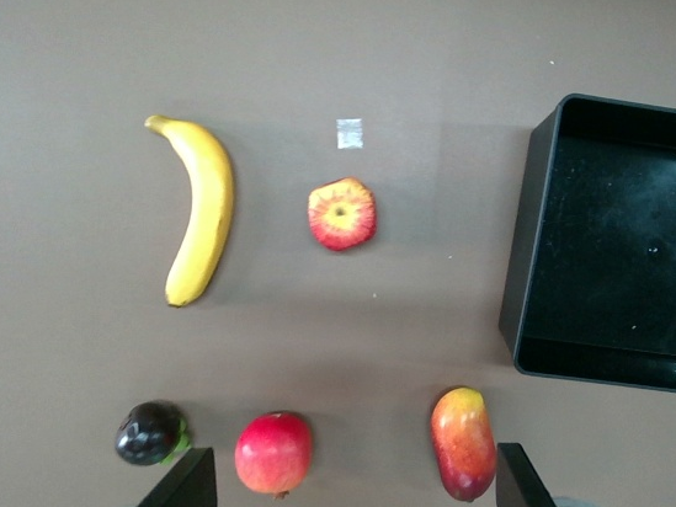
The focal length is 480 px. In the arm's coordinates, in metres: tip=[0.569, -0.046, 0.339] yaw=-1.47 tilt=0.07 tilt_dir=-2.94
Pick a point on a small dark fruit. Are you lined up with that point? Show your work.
Small dark fruit: pixel (148, 433)
Where the gripper would land: (377, 285)
Gap right in the image ≈ -0.231 m
Gap up in the image ≈ -0.137 m
Image right, in the arm's axes = (cos(yaw), sin(yaw)) = (cos(-1.47), sin(-1.47)) = (0.101, -0.995)
Image up, in the arm's axes = (-sin(yaw), cos(yaw)) = (0.995, 0.101)
Move = gap right * image right + gap up * image up = -0.231 * (0.101, -0.995) + (-0.137) * (0.995, 0.101) = (-0.160, 0.216) m
New position = tip + move = (0.569, -0.046) + (-0.160, 0.216) = (0.409, 0.170) m
Length of the move = sqrt((-0.160)^2 + 0.216^2) = 0.269 m
Lined up (within 0.02 m)? 0.269 >= 0.02, so no
